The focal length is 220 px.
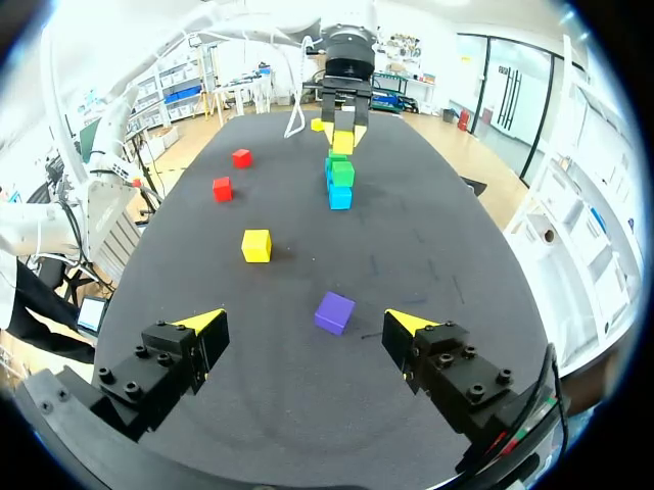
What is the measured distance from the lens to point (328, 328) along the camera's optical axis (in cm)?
20.3

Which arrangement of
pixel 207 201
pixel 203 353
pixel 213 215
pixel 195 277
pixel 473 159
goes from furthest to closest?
pixel 473 159, pixel 207 201, pixel 213 215, pixel 195 277, pixel 203 353

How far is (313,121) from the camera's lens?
582 millimetres

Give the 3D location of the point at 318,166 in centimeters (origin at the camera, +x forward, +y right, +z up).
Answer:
(42.7, 0.9, 14.6)

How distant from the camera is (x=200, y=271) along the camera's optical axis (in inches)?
10.18

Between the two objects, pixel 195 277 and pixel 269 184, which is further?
pixel 269 184

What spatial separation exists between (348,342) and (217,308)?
0.151 metres

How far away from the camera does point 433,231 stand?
0.303 m

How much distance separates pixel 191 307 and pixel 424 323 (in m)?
0.247

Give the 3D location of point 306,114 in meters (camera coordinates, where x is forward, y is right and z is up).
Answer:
(0.680, -0.029, 0.439)

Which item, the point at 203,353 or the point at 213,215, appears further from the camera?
the point at 213,215

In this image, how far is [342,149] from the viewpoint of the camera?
0.309 metres

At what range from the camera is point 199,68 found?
258.5cm

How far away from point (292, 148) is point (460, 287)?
0.451 metres

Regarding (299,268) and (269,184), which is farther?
(269,184)

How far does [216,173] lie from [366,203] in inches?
12.81

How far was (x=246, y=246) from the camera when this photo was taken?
248 millimetres

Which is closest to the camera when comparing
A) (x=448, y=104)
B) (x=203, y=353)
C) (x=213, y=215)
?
(x=203, y=353)

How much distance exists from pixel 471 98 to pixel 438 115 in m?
0.918

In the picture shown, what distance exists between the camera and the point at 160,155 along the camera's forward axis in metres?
2.262

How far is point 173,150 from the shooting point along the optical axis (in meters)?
2.315

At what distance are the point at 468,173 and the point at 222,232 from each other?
2.603 metres

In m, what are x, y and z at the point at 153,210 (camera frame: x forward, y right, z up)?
(1.381, -1.289, 0.220)
